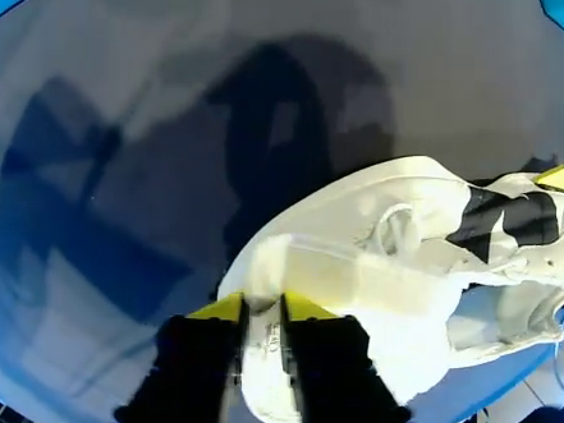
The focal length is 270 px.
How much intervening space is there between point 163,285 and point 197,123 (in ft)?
0.339

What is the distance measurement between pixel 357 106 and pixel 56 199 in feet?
0.654

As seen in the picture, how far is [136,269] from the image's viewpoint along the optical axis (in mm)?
153

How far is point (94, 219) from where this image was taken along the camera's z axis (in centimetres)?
14.1

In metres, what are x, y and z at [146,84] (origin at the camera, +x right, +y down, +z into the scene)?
(-0.074, -0.068, 0.123)

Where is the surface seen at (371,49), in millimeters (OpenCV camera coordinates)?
(53, -91, 129)

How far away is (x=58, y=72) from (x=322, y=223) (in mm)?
187

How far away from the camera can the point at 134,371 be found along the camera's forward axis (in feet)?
0.595

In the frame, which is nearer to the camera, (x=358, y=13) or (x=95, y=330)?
(x=358, y=13)

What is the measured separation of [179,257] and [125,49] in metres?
0.129

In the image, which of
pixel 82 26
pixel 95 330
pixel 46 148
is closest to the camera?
pixel 82 26

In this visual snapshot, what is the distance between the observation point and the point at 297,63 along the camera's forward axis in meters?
0.128

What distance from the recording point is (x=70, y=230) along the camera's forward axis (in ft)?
0.464

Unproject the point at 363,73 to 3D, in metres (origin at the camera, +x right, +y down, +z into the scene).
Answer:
(0.047, -0.076, 0.133)

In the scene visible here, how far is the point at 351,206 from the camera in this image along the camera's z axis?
13.1cm

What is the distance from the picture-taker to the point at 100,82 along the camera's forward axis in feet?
0.386

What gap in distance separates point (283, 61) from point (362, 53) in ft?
0.153

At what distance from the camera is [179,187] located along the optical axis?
5.55 inches

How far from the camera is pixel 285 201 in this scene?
0.149m

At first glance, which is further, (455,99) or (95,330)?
(95,330)

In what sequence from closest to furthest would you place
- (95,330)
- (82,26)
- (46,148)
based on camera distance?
(82,26) → (46,148) → (95,330)

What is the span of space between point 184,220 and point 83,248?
8.1 centimetres

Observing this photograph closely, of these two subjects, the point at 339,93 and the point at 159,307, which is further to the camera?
the point at 159,307
